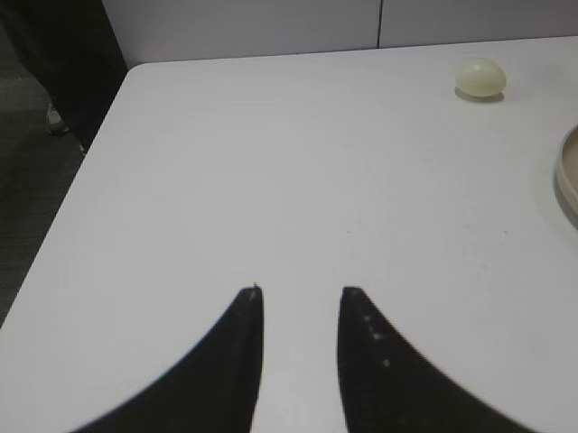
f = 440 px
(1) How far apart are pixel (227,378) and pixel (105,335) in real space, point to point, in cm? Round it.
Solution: I'd say 33 cm.
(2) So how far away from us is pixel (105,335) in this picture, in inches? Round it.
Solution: About 14 in.
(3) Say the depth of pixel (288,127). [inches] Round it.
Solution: About 21 in.
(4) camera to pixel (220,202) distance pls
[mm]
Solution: It's roughly 456 mm from the lens.
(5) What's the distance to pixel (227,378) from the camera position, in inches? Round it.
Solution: It's roughly 3 in from the lens.
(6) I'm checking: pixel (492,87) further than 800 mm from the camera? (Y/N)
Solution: N
